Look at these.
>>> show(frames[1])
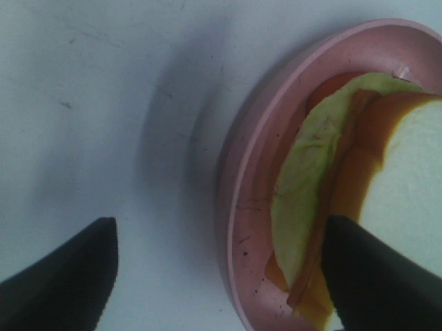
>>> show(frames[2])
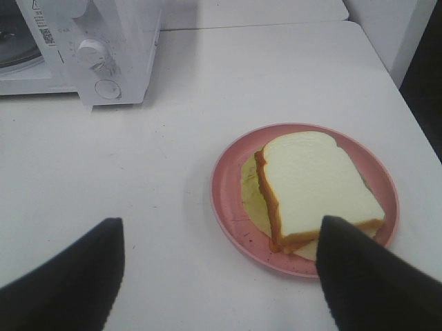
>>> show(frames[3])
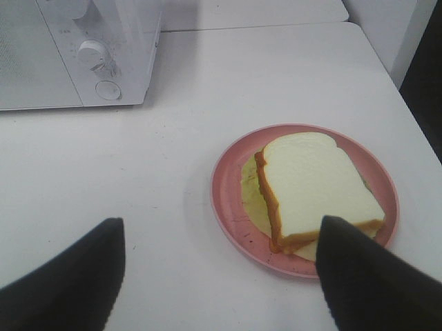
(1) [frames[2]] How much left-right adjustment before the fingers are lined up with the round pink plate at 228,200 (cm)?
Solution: 1.5 right
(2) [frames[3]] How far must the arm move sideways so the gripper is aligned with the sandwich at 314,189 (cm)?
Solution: 10.4 right
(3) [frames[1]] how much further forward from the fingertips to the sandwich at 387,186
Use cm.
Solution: 5.2
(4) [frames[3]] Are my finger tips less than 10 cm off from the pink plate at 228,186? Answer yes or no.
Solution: No.
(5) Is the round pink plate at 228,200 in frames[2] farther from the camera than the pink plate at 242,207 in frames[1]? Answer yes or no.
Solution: Yes.
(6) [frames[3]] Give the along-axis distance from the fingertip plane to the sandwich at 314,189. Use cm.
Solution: 22.5
